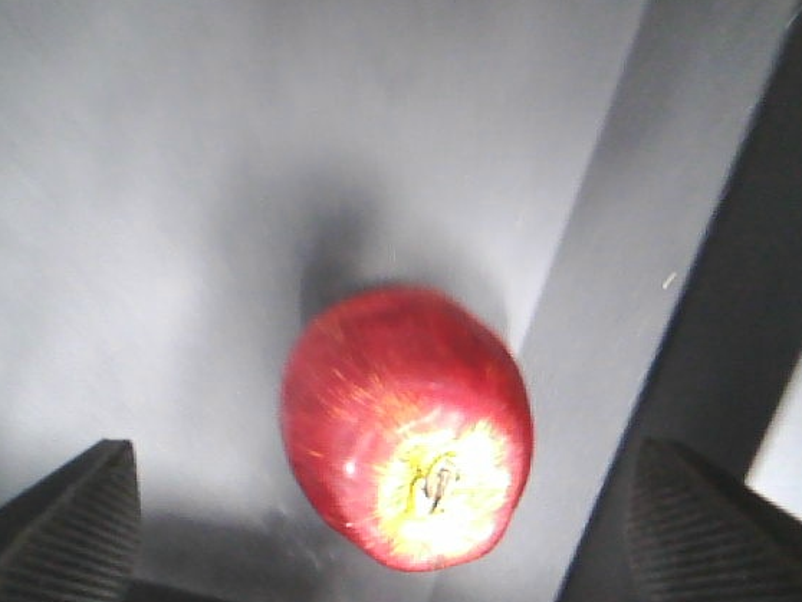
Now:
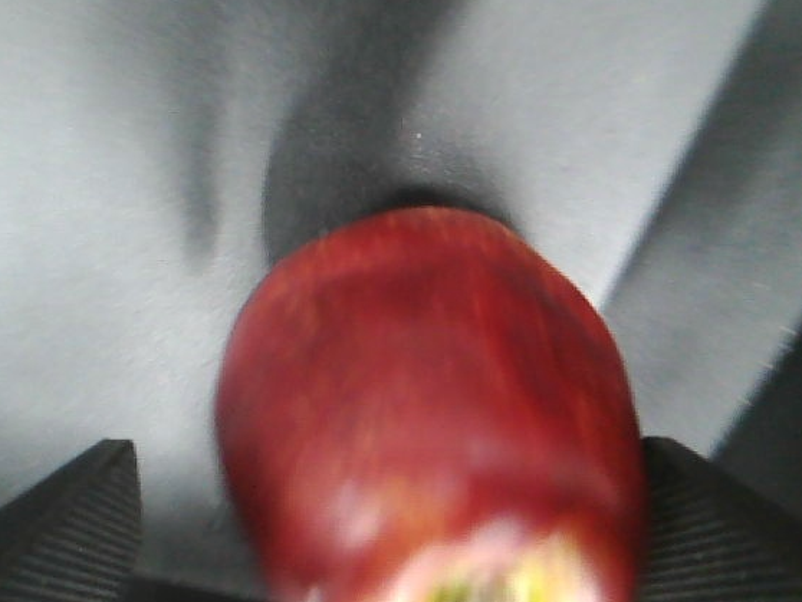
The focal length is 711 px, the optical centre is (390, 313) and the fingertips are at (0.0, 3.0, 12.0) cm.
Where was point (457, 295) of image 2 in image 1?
[419, 316]
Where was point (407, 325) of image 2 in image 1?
[393, 330]
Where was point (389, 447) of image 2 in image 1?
[386, 385]
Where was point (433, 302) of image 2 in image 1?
[406, 319]
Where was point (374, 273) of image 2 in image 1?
[373, 312]
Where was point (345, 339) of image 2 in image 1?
[359, 340]
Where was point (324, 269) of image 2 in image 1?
[344, 314]
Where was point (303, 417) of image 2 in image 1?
[337, 378]
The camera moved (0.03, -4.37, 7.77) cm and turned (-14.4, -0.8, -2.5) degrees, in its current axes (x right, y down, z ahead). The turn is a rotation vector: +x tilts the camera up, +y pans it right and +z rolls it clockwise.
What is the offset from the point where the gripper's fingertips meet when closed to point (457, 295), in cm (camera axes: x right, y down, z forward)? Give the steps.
Match in image 1: (419, 316)
Lens distortion: small
Corrected for the turn = (419, 316) rotated by (14.4, 0.8, 2.5) degrees = (434, 135)
Parallax in y = 135 - 295 = -160 px
Pixels from centre = 135 - 313 = -178 px
Depth = (focal length × move down - pixels from centre × move ahead) / parallax = (711 × (-4.37) - (-178) × 7.77) / (-160) = (-3107.07 - (-1383.06)) / (-160) = -1724.01 / (-160) = 10.8 cm
Right of the camera = (x - centre x) × depth / focal length = (457 - 390) × 10.8 / 711 = 1.0 cm
Down from the camera = (y - centre y) × depth / focal length = (295 - 313) × 10.8 / 711 = -0.3 cm
From the fingertips = (right, down, depth) - fingertips = (1.0, -0.3, 10.8) - (0.0, 3.0, 12.0) = (1.0, -3.3, -1.2) cm
Between the fingers? no
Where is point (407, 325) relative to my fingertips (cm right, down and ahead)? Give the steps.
Match in image 1: (393, 330)
Lens distortion: small
Corrected for the turn = (393, 330) rotated by (14.4, 0.8, 2.5) degrees = (406, 149)
Parallax in y = 149 - 325 = -176 px
Pixels from centre = 149 - 313 = -164 px
Depth = (focal length × move down - pixels from centre × move ahead) / parallax = (711 × (-4.37) - (-164) × 7.77) / (-176) = (-3107.07 - (-1274.28)) / (-176) = -1832.79 / (-176) = 10.4 cm
Right of the camera = (x - centre x) × depth / focal length = (407 - 390) × 10.4 / 711 = 0.2 cm
Down from the camera = (y - centre y) × depth / focal length = (325 - 313) × 10.4 / 711 = 0.2 cm
From the fingertips = (right, down, depth) - fingertips = (0.2, 0.2, 10.4) - (0.0, 3.0, 12.0) = (0.2, -2.8, -1.6) cm
Between the fingers? no
